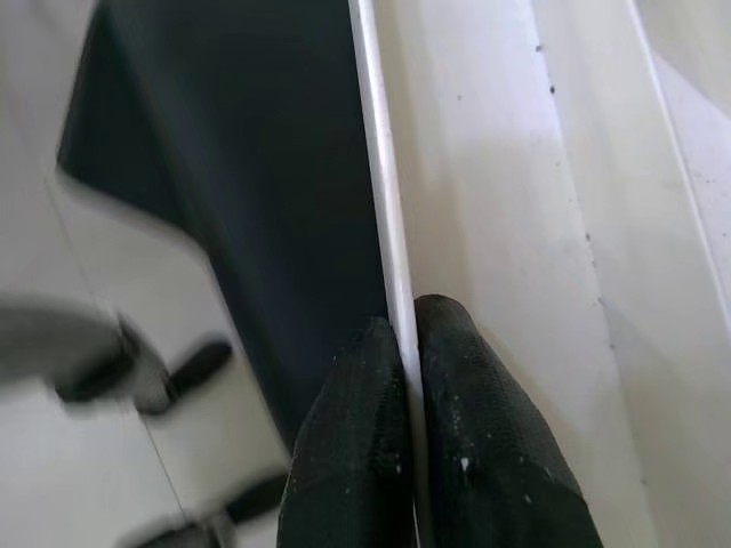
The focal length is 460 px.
The depth of pixel (604,341) is 13 cm.
Measured from the camera, pixel (395,480) is 6 cm away.
The camera sees pixel (439,459) at a depth of 7 cm.
Of the pair pixel (425,413) and pixel (647,507), the one farther out is pixel (647,507).
The direct distance between pixel (503,391) and pixel (604,341) works out to 9 cm.
